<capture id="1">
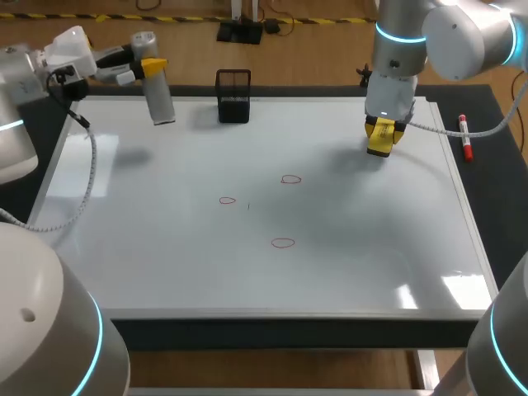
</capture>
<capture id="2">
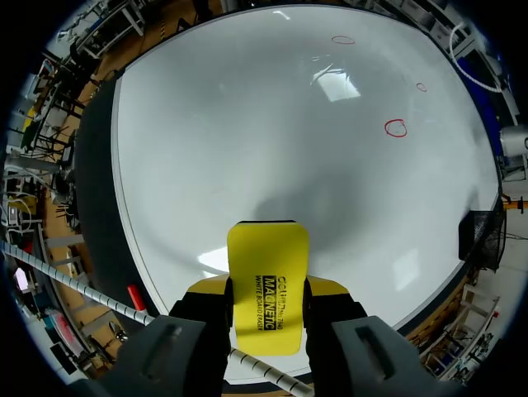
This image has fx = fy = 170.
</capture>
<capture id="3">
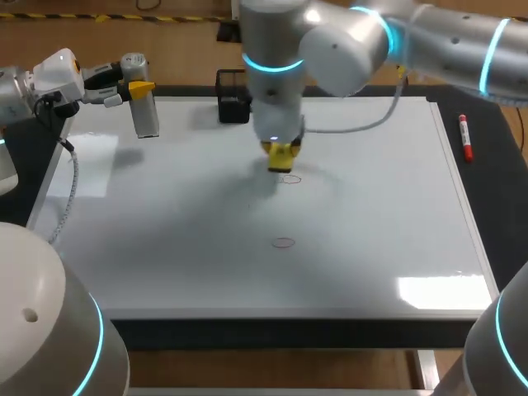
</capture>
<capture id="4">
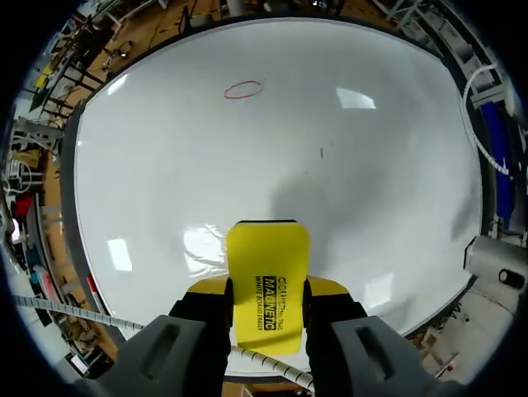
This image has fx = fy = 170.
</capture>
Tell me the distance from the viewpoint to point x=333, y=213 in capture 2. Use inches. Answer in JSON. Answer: {"answer_in": 6.2}
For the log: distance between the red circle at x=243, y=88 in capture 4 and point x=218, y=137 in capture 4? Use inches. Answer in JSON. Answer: {"answer_in": 2.6}
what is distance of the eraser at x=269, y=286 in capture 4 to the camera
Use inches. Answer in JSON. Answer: {"answer_in": 3.4}
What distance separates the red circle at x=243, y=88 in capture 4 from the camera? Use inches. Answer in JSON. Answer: {"answer_in": 6.6}
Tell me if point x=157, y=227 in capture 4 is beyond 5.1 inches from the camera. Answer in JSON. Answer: {"answer": true}
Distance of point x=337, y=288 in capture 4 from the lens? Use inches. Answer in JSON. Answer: {"answer_in": 3.1}
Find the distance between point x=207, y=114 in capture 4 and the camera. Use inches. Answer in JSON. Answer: {"answer_in": 6.7}
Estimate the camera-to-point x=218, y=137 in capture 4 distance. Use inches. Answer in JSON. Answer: {"answer_in": 6.8}
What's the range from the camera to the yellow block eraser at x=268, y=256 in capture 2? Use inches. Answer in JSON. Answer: {"answer_in": 3.6}
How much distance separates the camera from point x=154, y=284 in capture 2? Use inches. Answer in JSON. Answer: {"answer_in": 6.3}
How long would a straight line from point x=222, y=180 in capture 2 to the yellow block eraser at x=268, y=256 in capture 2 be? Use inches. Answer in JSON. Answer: {"answer_in": 3.8}
